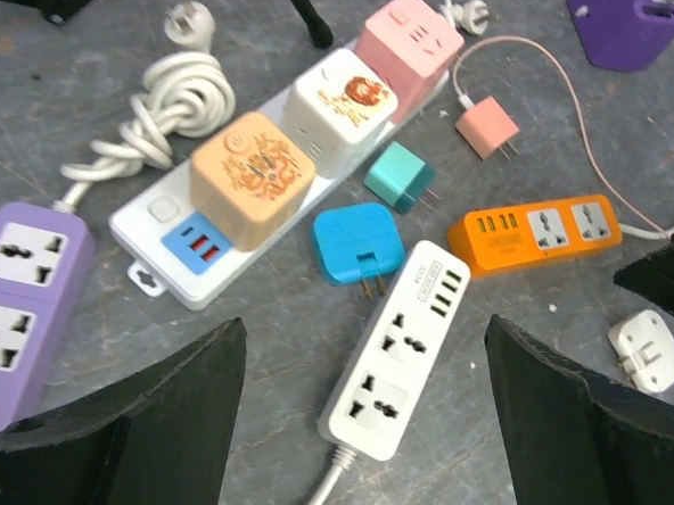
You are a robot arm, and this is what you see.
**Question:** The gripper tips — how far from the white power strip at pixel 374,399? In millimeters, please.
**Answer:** About 186 millimeters.

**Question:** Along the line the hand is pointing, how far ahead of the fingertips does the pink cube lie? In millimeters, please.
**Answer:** About 268 millimeters.

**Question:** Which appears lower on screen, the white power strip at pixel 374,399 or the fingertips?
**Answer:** The white power strip at pixel 374,399.

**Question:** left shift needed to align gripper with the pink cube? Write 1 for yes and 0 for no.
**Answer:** 0

